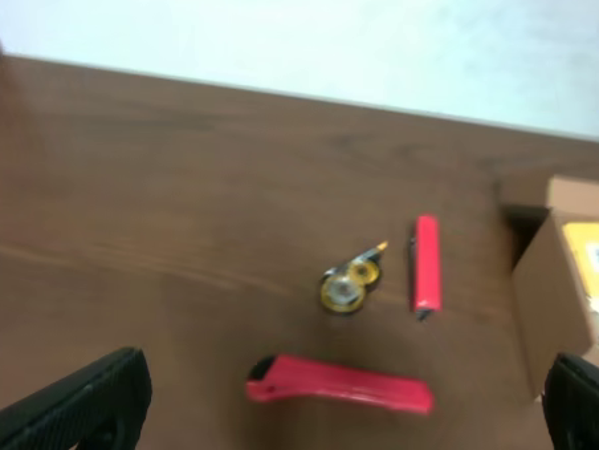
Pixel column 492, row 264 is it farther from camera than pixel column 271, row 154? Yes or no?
No.
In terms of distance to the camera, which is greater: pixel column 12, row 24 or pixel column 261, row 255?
Pixel column 12, row 24.
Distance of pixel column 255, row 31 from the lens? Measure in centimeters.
59.1 cm.
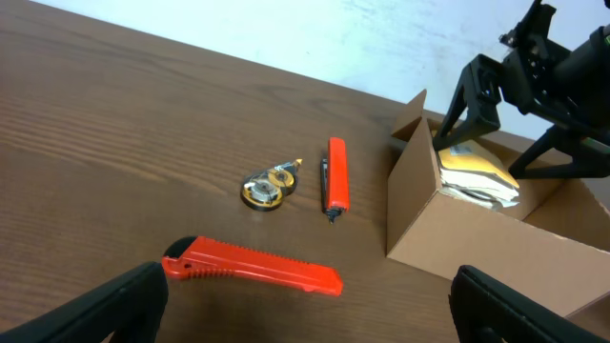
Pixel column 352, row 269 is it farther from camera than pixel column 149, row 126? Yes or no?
No.
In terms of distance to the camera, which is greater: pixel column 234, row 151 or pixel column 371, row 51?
Pixel column 371, row 51.
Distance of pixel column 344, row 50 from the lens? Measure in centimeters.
56.7 cm.
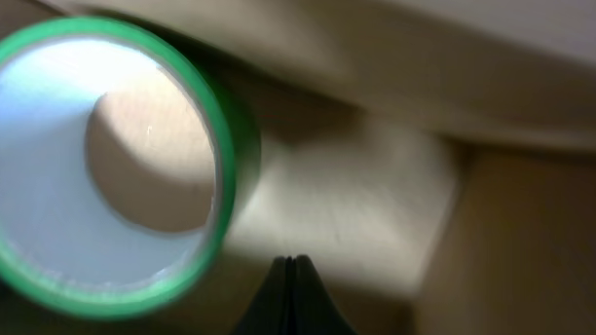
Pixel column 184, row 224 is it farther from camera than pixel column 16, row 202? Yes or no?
Yes.
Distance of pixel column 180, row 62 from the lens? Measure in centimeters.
8.9 cm.
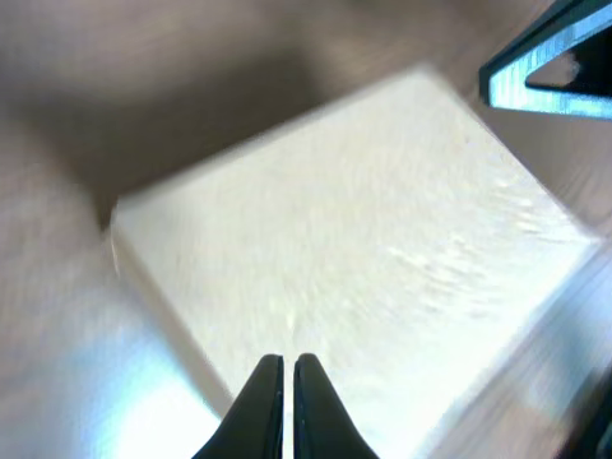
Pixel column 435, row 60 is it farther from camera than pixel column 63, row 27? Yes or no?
Yes.
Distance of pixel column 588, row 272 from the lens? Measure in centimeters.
52.0 cm.
